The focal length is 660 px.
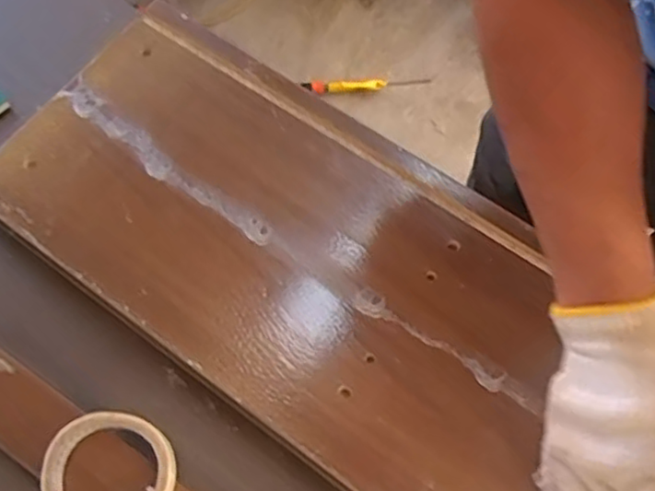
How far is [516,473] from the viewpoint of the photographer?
1.486 ft

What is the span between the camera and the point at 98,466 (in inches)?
19.08

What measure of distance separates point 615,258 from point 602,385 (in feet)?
0.257

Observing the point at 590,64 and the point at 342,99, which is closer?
the point at 590,64

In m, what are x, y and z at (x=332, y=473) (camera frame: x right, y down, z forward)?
(0.003, 0.160, 0.454)

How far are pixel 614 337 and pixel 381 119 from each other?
3.446 feet

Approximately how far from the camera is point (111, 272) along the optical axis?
0.507m

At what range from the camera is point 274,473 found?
1.676 ft

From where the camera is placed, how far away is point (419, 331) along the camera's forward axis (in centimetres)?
49.7

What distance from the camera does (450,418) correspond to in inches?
18.45

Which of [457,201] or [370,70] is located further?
[370,70]

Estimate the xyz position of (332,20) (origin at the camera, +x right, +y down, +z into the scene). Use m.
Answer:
(0.009, -0.498, 1.507)

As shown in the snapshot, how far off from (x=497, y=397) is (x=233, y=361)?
194 millimetres

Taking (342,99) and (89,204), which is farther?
(342,99)

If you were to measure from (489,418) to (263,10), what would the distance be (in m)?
1.235

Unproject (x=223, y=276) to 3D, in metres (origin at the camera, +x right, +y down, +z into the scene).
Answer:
(-0.082, 0.025, 0.516)

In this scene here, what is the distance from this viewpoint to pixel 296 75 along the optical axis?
56.90 inches

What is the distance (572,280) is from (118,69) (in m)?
0.422

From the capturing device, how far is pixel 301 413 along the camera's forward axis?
0.468m

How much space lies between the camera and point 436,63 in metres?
1.482

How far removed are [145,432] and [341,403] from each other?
14.7cm

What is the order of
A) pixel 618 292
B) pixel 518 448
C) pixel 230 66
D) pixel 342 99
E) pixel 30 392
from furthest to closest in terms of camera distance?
pixel 342 99
pixel 230 66
pixel 30 392
pixel 518 448
pixel 618 292

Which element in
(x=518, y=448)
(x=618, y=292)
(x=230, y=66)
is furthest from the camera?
(x=230, y=66)
